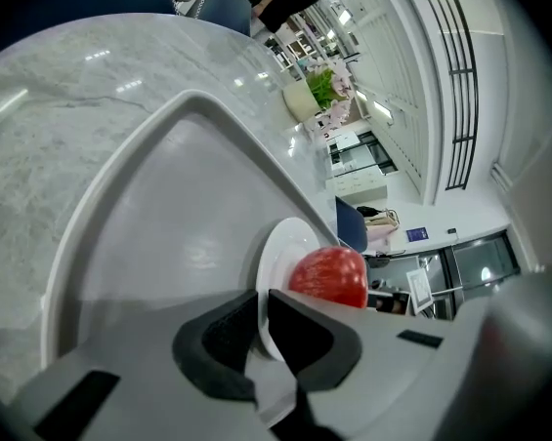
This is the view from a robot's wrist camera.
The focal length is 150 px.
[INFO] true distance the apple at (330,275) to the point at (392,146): 558.3 centimeters.
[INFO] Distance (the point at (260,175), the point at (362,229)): 84.1 centimeters.
